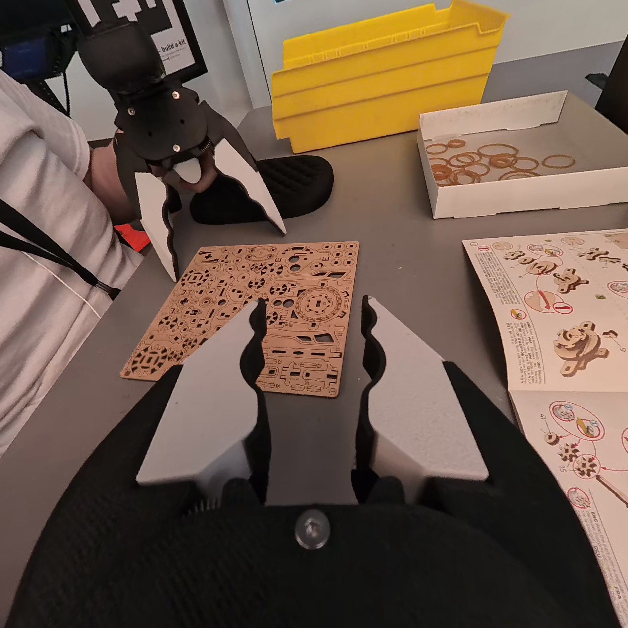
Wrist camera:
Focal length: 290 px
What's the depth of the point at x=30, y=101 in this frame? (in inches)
13.4
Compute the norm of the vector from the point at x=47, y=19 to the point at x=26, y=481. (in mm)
1795
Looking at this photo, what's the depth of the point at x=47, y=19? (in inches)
46.8
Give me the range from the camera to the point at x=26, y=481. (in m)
0.197
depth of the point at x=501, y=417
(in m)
0.073
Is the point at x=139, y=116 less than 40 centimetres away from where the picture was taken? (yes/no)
Yes.
